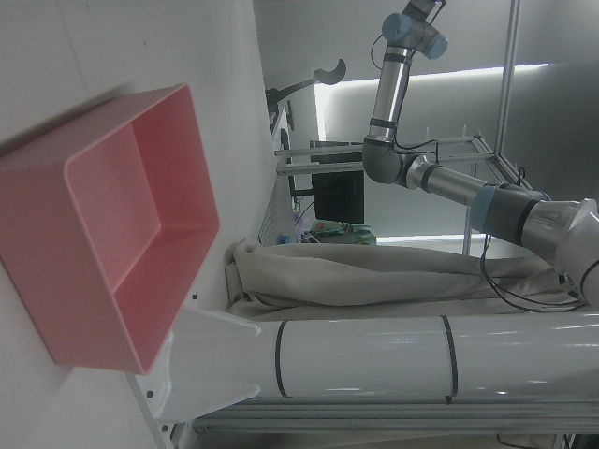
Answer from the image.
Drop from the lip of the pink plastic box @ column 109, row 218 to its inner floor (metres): 0.097
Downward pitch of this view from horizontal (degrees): 7
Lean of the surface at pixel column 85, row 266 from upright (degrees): 2
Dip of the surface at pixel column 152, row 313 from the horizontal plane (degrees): 89
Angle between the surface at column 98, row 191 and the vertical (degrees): 90
